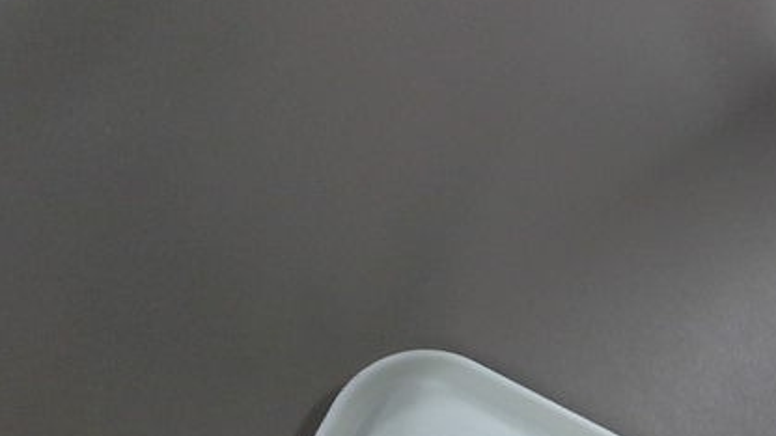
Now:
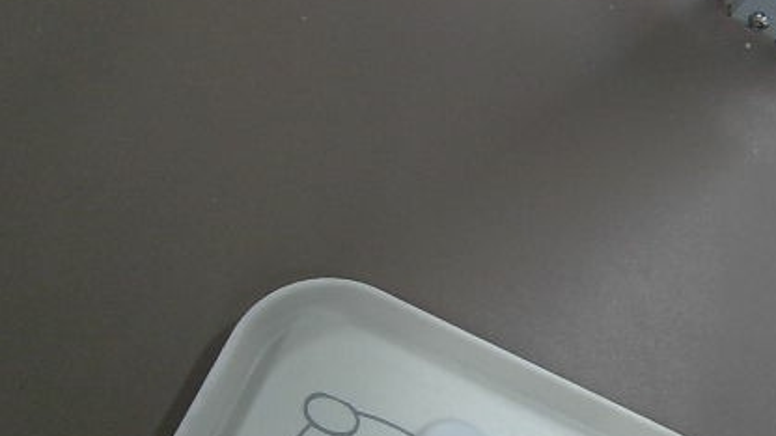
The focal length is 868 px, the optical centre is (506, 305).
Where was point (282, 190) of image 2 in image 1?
[388, 257]
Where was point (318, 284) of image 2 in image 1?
[413, 355]
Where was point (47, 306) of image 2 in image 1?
[169, 370]
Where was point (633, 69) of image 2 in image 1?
[743, 126]
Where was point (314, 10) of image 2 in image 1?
[425, 75]
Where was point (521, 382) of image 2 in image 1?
out of view
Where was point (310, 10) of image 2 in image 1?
[421, 76]
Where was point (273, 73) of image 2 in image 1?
[383, 140]
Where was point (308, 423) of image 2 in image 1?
out of view
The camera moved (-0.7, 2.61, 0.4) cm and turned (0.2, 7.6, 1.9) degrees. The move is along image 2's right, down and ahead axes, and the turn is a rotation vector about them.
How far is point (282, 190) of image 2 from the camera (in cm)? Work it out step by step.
In image 1: (388, 257)
Lens distortion: small
Corrected for the turn = (388, 257) rotated by (-0.2, -7.6, -1.9) degrees = (266, 265)
Parallax in y = 265 - 190 = 75 px
Pixels from centre = 265 - 305 = -40 px
Depth = (focal length × move down - pixels from centre × move ahead) / parallax = (868 × 2.61 - (-40) × 0.4) / 75 = (2265.48 - (-16)) / 75 = 2281.48 / 75 = 30.4 cm
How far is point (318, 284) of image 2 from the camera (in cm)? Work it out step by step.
In image 1: (413, 355)
Lens distortion: small
Corrected for the turn = (413, 355) rotated by (-0.2, -7.6, -1.9) degrees = (296, 364)
Parallax in y = 364 - 284 = 80 px
Pixels from centre = 364 - 305 = 59 px
Depth = (focal length × move down - pixels from centre × move ahead) / parallax = (868 × 2.61 - 59 × 0.4) / 80 = (2265.48 - 23.6) / 80 = 2241.88 / 80 = 28.0 cm
